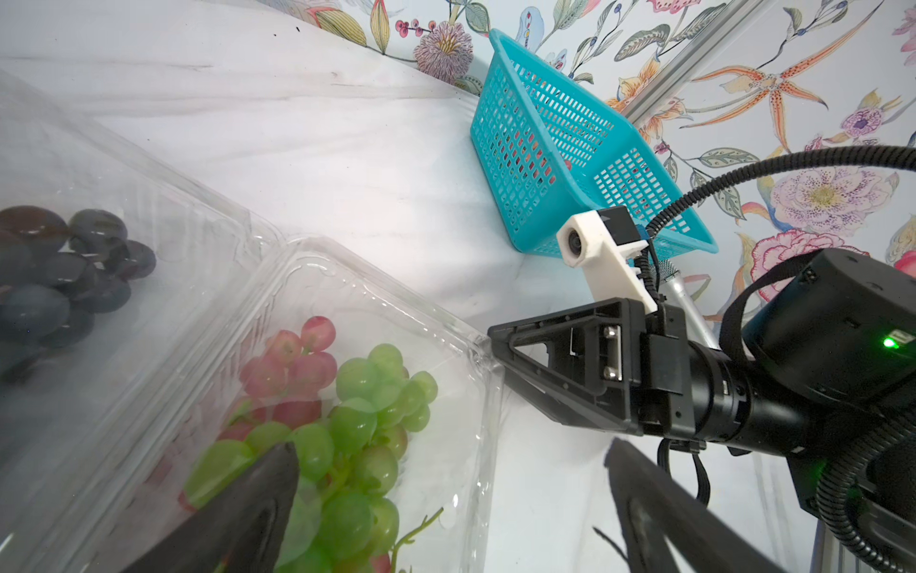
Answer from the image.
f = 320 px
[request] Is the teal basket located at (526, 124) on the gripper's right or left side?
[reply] Measured against the claw, the teal basket located at (526, 124) lies right.
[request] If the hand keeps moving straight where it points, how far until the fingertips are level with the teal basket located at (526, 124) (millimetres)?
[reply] Projected onto the approach axis, the distance from the fingertips to the teal basket located at (526, 124) comes to 286 mm.
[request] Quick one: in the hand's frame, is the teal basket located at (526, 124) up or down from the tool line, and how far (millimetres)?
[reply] For the arm to point straight at the teal basket located at (526, 124), its up/down shift in the gripper's frame is 73 mm up.
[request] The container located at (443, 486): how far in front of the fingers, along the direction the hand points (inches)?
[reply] Depth-wise, along the approach, the container located at (443, 486) lies in front of the fingers by 2.4 in.
